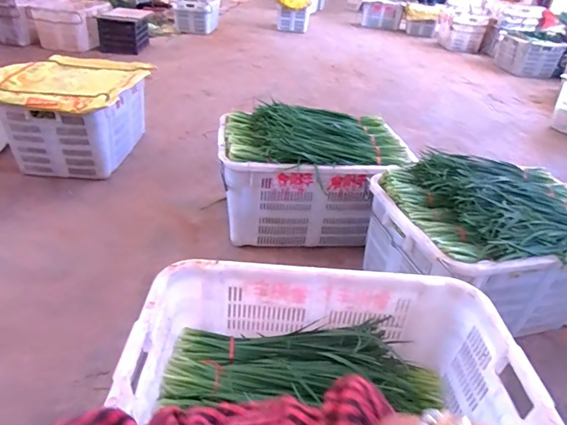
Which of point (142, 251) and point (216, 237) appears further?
point (216, 237)

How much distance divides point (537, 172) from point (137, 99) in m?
1.905

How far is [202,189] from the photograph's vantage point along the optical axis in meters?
1.894

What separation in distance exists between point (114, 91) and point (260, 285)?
1.335 meters

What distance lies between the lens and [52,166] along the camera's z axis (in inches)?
74.62

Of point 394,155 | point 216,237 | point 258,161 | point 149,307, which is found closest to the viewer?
point 149,307

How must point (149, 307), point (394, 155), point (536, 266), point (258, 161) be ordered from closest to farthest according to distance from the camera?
point (149, 307), point (536, 266), point (258, 161), point (394, 155)

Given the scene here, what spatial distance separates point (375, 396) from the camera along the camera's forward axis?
24.6 cm

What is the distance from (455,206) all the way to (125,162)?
5.147ft

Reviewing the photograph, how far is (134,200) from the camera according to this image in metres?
1.741

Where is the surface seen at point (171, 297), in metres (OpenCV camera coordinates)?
(-0.237, 0.180, 0.862)

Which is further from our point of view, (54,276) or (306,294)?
(54,276)

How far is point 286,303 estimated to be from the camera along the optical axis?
928 mm

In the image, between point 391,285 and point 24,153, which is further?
point 24,153

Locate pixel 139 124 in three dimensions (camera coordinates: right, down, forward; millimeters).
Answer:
(-811, -496, 2295)

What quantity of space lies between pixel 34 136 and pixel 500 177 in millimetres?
1879

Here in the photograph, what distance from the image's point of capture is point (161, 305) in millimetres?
802

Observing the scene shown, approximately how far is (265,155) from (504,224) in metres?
0.723

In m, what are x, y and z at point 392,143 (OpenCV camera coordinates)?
(0.422, -0.264, 1.571)

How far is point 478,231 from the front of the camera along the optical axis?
1064mm

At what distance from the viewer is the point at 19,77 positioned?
1.848 meters

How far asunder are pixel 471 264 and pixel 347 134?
0.751 meters

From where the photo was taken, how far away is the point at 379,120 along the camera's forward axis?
5.728ft
